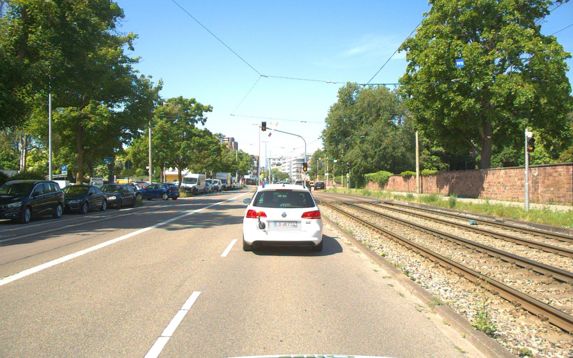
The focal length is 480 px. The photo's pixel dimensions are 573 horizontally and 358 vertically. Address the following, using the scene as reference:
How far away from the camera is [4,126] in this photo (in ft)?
70.1

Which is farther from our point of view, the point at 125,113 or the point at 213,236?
the point at 125,113

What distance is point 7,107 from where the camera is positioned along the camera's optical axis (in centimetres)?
2035

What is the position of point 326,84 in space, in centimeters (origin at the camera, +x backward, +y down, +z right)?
(-2174, -394, 158)

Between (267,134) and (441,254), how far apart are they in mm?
32959

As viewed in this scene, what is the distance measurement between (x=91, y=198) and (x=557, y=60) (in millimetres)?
28252

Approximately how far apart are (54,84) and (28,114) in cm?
232

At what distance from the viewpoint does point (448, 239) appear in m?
13.4

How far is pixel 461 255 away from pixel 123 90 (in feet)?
89.3

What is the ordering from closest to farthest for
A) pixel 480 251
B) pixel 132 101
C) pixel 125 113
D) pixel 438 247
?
pixel 480 251, pixel 438 247, pixel 132 101, pixel 125 113

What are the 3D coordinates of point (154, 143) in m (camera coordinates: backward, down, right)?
(-49.74, -3.17, -14.07)

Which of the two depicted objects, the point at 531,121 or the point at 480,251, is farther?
the point at 531,121

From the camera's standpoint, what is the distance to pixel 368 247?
10724mm

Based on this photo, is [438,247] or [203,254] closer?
[203,254]

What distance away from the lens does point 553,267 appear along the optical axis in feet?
27.1

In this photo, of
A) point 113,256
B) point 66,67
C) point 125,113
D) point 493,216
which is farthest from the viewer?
point 125,113

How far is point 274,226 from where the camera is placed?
9.60 meters

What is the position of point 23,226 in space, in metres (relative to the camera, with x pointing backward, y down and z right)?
(-18.12, 1.81, -10.06)

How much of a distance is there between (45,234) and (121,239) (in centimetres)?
360

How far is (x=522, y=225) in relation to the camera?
15.4 metres

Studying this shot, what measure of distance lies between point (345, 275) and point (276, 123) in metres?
34.7

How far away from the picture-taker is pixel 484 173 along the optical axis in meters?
34.0

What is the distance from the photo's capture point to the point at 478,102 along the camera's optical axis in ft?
109
